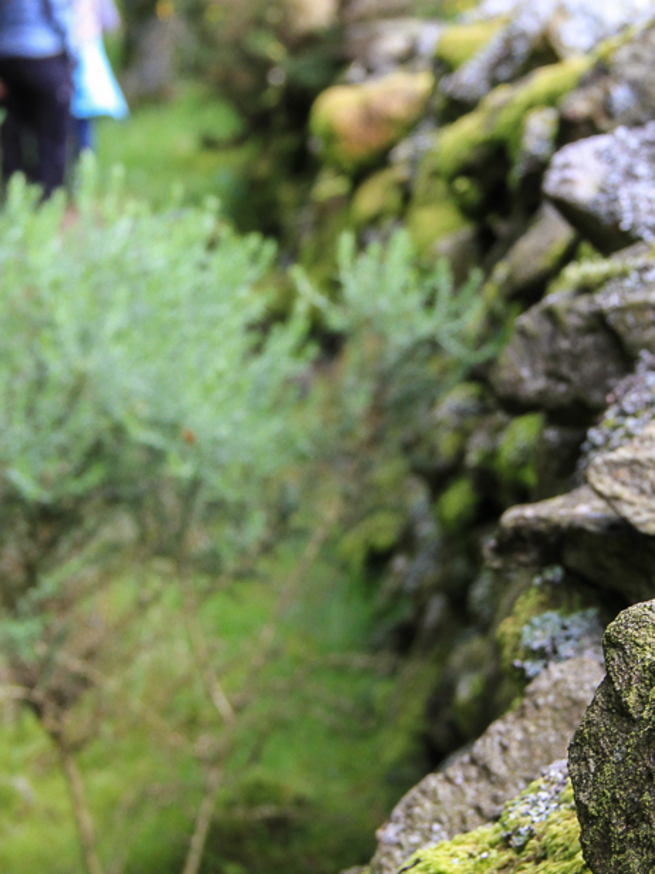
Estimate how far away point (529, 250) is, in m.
4.133
